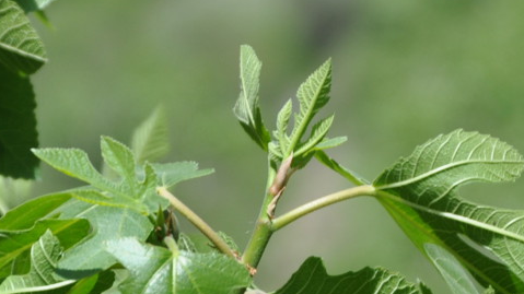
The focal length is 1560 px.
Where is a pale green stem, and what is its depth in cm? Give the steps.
Pixel: (291, 216)
Edges: (243, 253), (370, 184)
Size in pixels = sqrt((370 - 243)^2 + (253 - 184)^2) = 145 px
Real size: about 4.8 cm
Depth = focal length * real size / size in pixels = 1560 * 4.8 / 145 = 51.6 cm
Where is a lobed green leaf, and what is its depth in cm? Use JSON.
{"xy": [495, 228], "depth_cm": 52.5}
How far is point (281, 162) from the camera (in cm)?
53.2
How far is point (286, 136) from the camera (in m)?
0.54
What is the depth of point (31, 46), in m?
0.58
